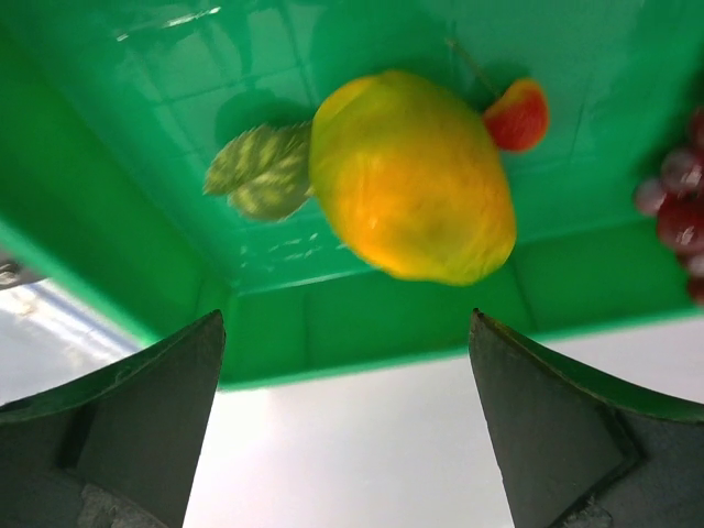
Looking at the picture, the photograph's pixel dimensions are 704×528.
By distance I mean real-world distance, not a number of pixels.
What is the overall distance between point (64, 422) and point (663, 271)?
0.853ft

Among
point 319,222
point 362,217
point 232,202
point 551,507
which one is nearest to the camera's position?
point 551,507

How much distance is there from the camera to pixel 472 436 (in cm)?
31.9

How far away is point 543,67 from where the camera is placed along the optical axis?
0.543 feet

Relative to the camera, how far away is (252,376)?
0.801ft

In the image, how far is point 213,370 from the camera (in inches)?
5.49

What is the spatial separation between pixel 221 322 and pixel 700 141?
0.201m

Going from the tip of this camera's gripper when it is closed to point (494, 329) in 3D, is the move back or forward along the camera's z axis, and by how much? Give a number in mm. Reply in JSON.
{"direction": "back", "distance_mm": 23}

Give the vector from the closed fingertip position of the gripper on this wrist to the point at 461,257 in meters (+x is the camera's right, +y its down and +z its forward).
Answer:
(0.043, -0.023, 0.010)

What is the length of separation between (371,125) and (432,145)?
1.9 cm

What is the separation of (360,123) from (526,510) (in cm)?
11.1

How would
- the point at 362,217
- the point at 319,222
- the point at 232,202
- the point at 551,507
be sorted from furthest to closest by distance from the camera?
1. the point at 319,222
2. the point at 232,202
3. the point at 362,217
4. the point at 551,507

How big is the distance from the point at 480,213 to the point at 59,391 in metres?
0.124

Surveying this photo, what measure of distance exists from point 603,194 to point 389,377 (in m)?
0.217

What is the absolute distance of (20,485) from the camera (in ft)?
0.193

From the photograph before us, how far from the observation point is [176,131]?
0.176m

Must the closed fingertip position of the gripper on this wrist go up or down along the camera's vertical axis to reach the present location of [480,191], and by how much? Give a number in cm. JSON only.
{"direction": "up", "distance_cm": 4.4}

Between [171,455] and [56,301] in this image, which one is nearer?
[171,455]

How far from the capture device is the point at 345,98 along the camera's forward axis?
133 mm

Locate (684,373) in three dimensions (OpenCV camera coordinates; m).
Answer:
(0.236, 0.076, 0.300)

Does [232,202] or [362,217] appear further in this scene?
[232,202]

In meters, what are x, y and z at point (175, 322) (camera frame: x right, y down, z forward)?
(-0.087, 0.029, 0.214)

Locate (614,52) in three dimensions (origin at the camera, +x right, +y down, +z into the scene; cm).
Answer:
(10.1, -8.1, 16.3)

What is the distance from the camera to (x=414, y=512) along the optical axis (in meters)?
0.305

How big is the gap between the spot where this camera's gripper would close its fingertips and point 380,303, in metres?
0.104

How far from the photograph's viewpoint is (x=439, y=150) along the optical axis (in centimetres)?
12.5

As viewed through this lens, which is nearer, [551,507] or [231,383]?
[551,507]
